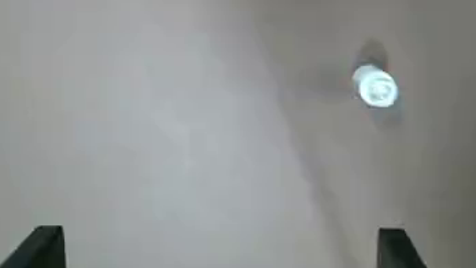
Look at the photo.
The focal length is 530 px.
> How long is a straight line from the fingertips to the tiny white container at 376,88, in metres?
About 0.358 m
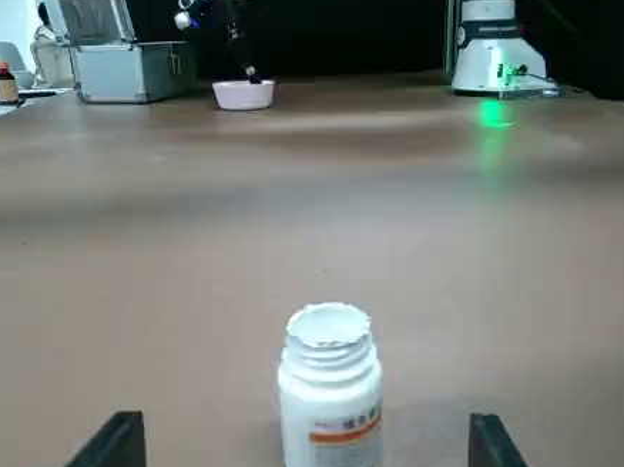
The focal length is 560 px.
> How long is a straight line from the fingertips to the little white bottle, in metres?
About 0.011 m
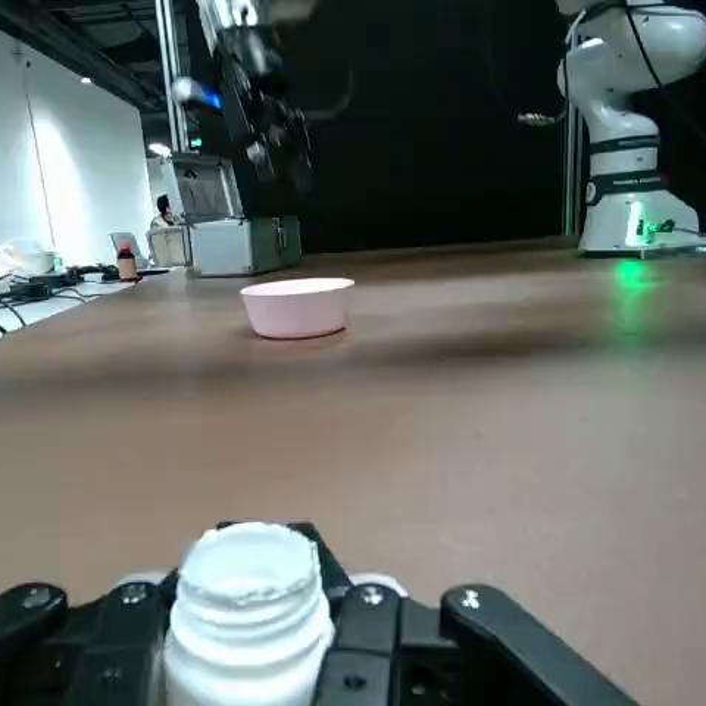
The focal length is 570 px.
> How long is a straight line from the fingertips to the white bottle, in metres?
About 0.059 m
